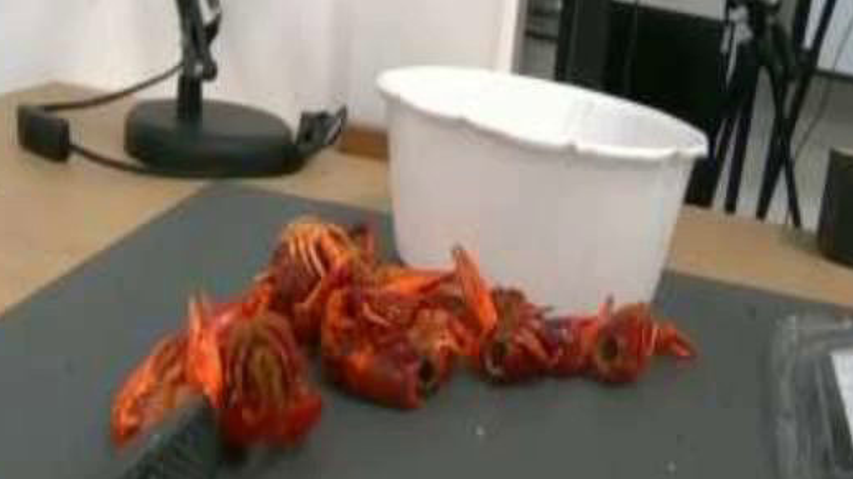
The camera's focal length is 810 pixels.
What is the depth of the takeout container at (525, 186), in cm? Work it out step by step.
Real span ≈ 18.1 cm
Opposite edges: (389, 146), (672, 229)
Span in pixels = √((672 − 389)² + (229 − 146)²) = 295 px
Distance = focal length × real span ÷ span in pixels = 810 × 18.1 ÷ 295 = 49.7 cm
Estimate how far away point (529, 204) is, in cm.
46.3
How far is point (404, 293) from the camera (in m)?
0.466
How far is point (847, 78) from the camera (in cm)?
246.9
